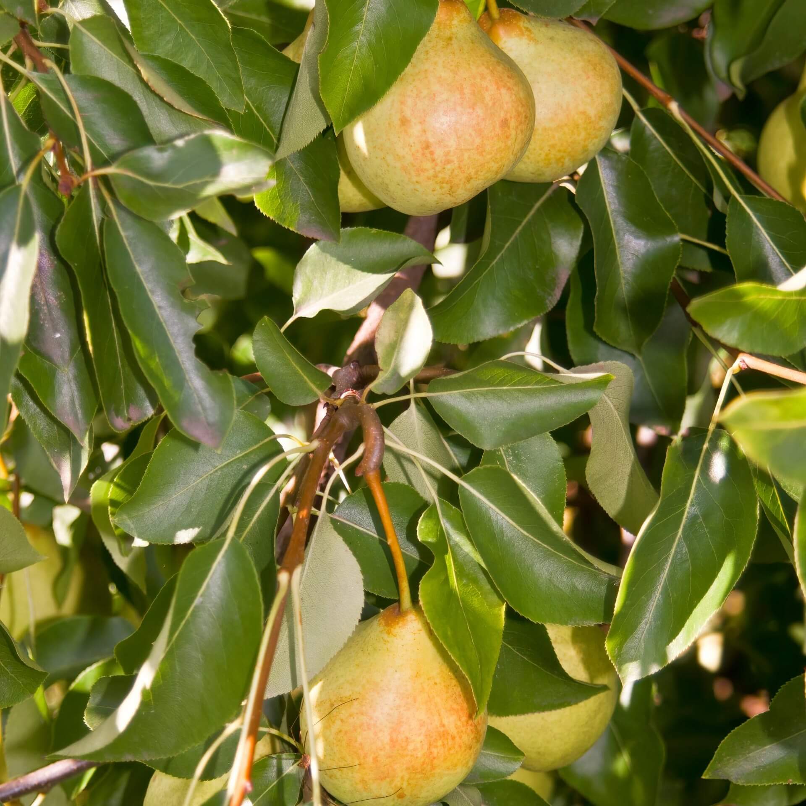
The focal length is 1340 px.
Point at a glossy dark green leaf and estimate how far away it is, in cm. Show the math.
Position in the image: (684, 553)
Endpoints: (634, 679), (730, 439)
Size in the image = √((730 − 634)² + (679 − 439)²) = 258 px
True size ≈ 9.0 cm
Depth = focal length × true size / size in the image = 1340 × 9.0 / 258 = 46.7 cm
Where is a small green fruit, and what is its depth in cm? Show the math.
Position in the image: (571, 720)
Endpoints: (535, 770), (601, 630)
Size in the image = √((601 − 535)² + (770 − 630)²) = 155 px
True size ≈ 6.5 cm
Depth = focal length × true size / size in the image = 1340 × 6.5 / 155 = 56.2 cm
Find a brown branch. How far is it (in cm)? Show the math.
Position in the image: (686, 118)
Endpoints: (569, 18), (785, 200)
Size in the image = √((785 − 569)² + (200 − 18)²) = 282 px
True size ≈ 11.4 cm
Depth = focal length × true size / size in the image = 1340 × 11.4 / 282 = 54.2 cm
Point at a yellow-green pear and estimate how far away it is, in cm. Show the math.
Position in the image: (559, 90)
Endpoints: (542, 19), (579, 166)
Size in the image = √((579 − 542)² + (166 − 19)²) = 152 px
True size ≈ 5.6 cm
Depth = focal length × true size / size in the image = 1340 × 5.6 / 152 = 49.4 cm
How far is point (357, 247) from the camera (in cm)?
49.8
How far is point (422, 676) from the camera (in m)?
0.465
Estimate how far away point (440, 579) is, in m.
0.456
